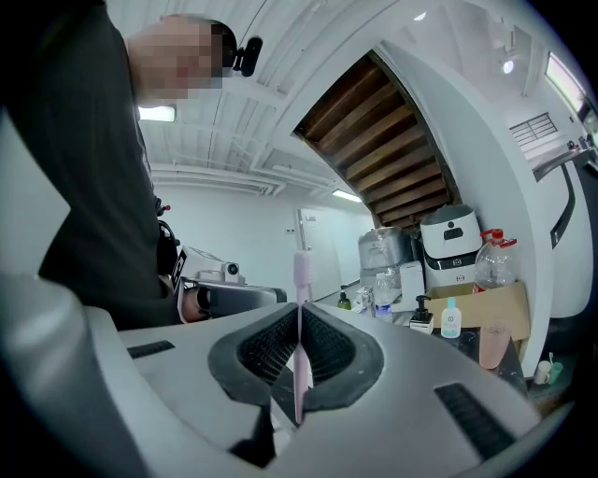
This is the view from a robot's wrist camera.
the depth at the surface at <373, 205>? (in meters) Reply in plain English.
Estimated at 2.27 m.

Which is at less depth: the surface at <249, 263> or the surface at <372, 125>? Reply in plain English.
The surface at <372, 125>, by the look of it.

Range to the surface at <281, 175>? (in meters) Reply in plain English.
The depth is 2.26 m.

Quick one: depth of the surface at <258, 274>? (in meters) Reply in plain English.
2.26 m or so.

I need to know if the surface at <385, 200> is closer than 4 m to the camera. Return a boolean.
True

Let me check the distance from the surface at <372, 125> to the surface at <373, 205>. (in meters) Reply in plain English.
Around 1.31 m.

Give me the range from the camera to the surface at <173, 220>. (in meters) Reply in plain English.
Looks like 1.73 m.

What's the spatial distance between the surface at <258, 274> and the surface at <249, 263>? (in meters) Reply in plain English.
Around 0.22 m.

